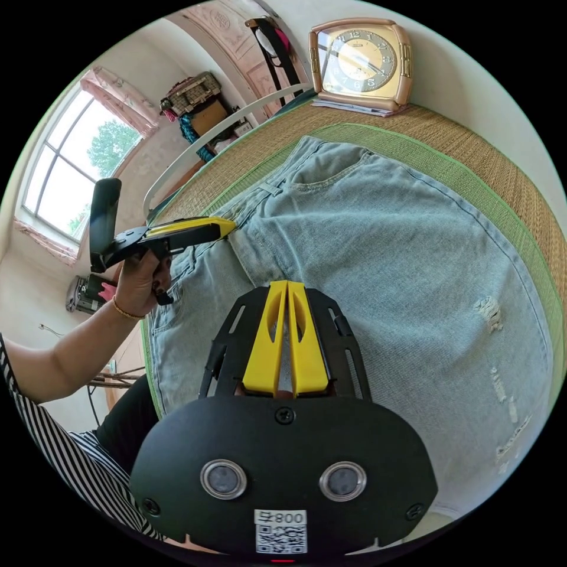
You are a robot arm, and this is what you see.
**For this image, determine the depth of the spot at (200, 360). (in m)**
0.214

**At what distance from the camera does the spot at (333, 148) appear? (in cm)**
23.2

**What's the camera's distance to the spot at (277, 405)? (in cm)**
4.7

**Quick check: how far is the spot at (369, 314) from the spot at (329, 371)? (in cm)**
11.3

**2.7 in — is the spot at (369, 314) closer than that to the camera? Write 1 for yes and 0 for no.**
0

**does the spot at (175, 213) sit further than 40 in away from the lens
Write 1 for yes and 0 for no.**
0

